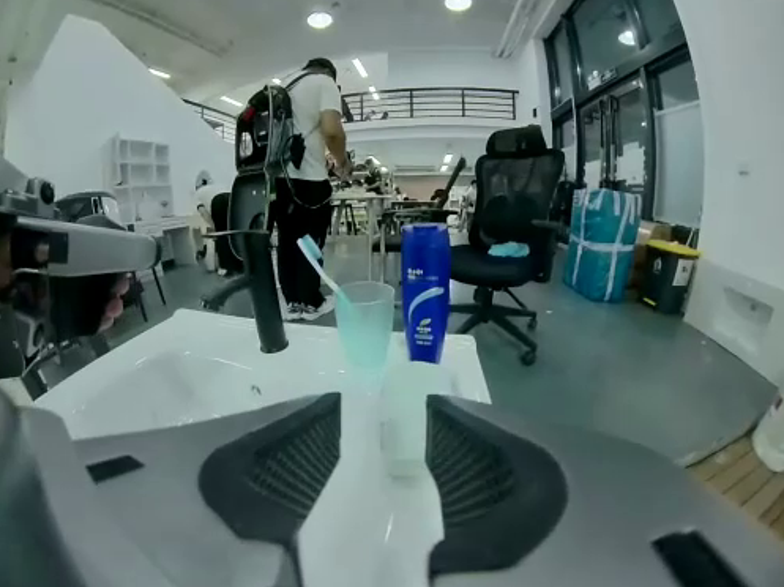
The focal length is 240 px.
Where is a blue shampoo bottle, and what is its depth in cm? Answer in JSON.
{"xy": [425, 275], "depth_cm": 25.3}
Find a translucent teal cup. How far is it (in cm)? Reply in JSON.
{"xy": [362, 319], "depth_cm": 26.8}
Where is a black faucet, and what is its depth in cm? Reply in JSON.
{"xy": [262, 289], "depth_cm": 29.9}
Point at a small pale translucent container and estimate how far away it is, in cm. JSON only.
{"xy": [404, 418], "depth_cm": 20.3}
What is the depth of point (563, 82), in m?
2.996
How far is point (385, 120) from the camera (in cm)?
457.5
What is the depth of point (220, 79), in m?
4.244
